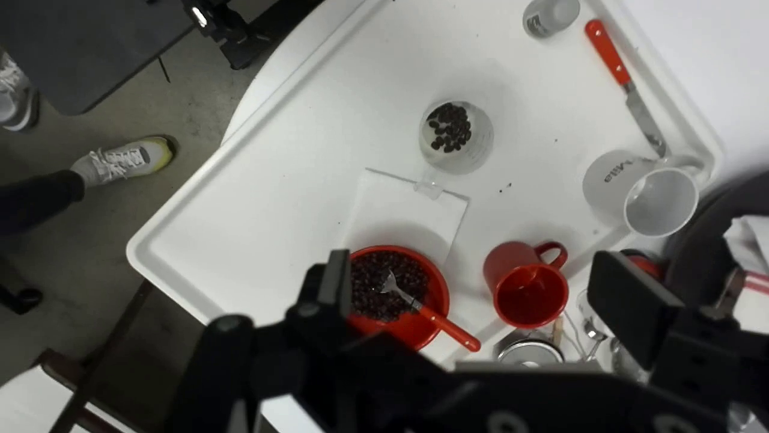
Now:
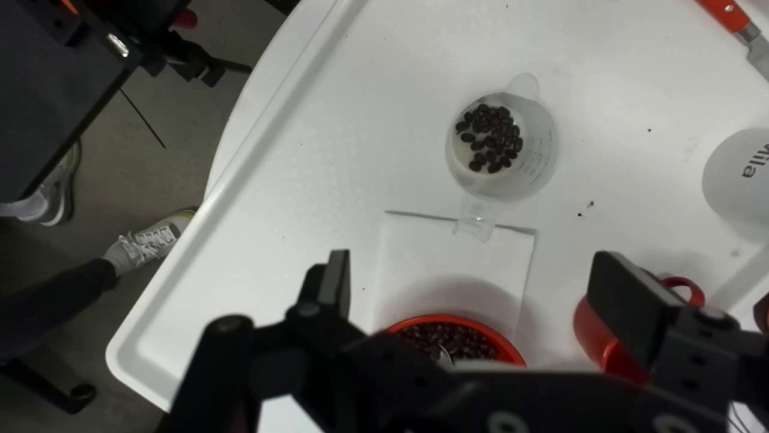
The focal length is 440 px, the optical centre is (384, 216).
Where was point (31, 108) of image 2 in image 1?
[105, 45]
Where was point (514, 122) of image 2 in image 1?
[467, 119]
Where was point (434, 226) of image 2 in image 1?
[399, 184]
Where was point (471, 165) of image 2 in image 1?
[432, 144]
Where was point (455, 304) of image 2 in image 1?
[404, 242]
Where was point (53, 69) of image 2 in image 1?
[129, 18]
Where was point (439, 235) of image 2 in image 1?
[401, 191]
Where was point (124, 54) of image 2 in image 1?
[202, 24]
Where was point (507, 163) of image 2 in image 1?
[458, 147]
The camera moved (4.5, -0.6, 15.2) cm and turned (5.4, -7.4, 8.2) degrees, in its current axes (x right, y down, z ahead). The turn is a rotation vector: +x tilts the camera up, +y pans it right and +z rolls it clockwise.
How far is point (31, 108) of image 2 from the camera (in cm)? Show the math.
Match in image 1: (105, 45)
Lens distortion: small
With the camera's turn undone = (105, 45) rotated by (-5.4, 7.4, -8.2) degrees = (169, 134)
Disparity in x = 169 − 31 = 138 px
Pixels from centre = 169 − 384 = -215 px
Depth = (focal length × move right − pixels from centre × move ahead) ÷ disparity = (440 × 4.5 − (-215) × 15.2) ÷ 138 = (1980 − (-3268)) ÷ 138 = 5248 ÷ 138 = 38.0 cm
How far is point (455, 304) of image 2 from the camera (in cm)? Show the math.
Match in image 1: (404, 242)
Lens distortion: small
With the camera's turn undone = (404, 242) rotated by (-5.4, 7.4, -8.2) degrees = (469, 277)
Disparity in y = 277 − 304 = -27 px
Pixels from centre = 277 − 216 = 61 px
Depth = (focal length × move down − pixels from centre × move ahead) ÷ disparity = (440 × (-0.6) − 61 × 15.2) ÷ (-27) = (-264 − 927.2) ÷ (-27) = -1191.2 ÷ (-27) = 44.1 cm
